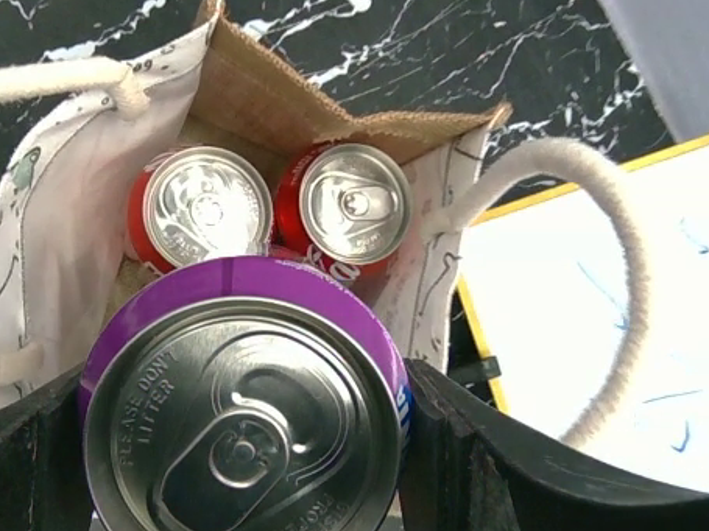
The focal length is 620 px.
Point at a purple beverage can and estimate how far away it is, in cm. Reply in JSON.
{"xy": [246, 396], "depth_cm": 10.4}
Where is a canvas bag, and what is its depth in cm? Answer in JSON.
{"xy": [56, 271], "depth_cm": 26.8}
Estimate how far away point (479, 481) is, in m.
0.090
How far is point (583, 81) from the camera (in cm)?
45.0
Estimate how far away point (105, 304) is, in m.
0.343
